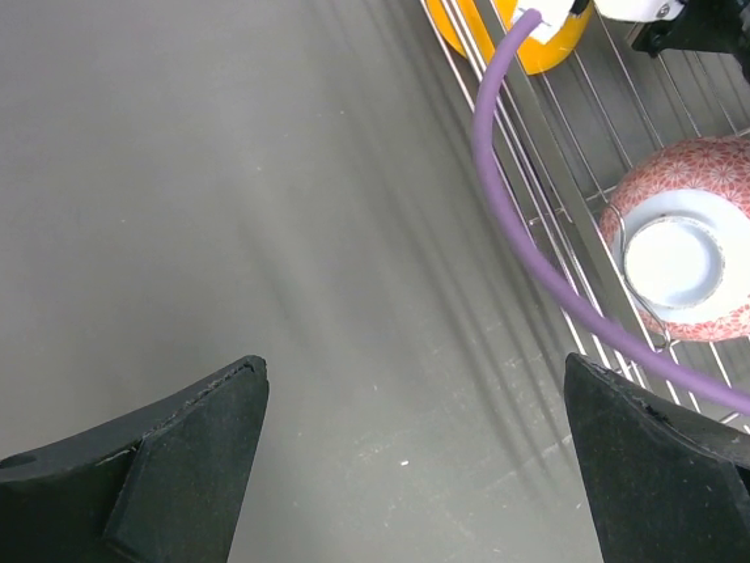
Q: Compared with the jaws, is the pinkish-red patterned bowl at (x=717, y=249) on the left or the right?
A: Right
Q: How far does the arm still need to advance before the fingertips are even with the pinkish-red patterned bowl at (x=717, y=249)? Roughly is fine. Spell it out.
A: Nine centimetres
